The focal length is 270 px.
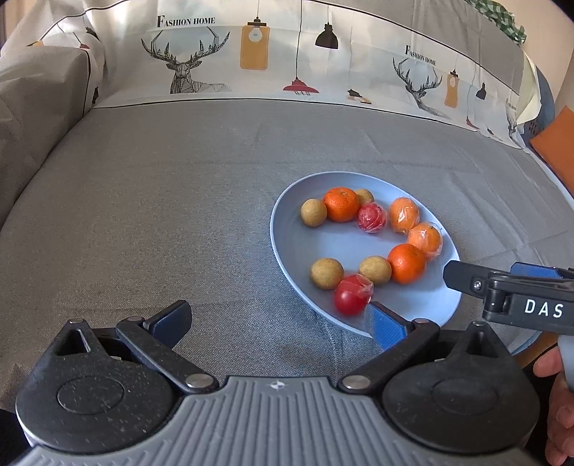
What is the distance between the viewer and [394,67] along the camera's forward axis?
0.559m

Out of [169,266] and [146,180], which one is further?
[146,180]

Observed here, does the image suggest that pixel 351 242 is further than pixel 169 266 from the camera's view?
Yes

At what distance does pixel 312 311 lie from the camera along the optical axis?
20.7cm

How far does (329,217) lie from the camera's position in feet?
0.890

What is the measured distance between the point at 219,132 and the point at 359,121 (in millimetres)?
266

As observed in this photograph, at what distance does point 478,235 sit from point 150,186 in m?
0.437

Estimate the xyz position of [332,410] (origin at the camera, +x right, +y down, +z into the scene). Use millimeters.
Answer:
(12, 39, 51)

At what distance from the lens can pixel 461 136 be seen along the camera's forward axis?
0.553 metres

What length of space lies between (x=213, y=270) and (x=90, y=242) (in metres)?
0.129

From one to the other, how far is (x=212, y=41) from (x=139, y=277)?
0.523 metres

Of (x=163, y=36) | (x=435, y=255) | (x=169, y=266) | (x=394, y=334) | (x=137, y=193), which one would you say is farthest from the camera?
(x=163, y=36)

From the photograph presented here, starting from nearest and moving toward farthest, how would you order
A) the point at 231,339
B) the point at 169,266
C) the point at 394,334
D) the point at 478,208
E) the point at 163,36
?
the point at 394,334 → the point at 231,339 → the point at 169,266 → the point at 478,208 → the point at 163,36

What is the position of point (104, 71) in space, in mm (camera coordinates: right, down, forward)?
(-372, -358, 394)

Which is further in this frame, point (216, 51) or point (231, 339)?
point (216, 51)

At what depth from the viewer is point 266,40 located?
471mm

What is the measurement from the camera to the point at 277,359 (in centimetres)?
17.9

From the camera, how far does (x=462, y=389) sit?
4.8 centimetres

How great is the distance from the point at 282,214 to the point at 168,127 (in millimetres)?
253

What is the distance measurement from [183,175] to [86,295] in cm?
17.6

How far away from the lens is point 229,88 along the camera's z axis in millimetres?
477

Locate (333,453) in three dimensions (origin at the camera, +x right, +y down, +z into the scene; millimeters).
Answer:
(10, 41, 38)

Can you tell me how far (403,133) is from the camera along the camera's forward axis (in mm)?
465
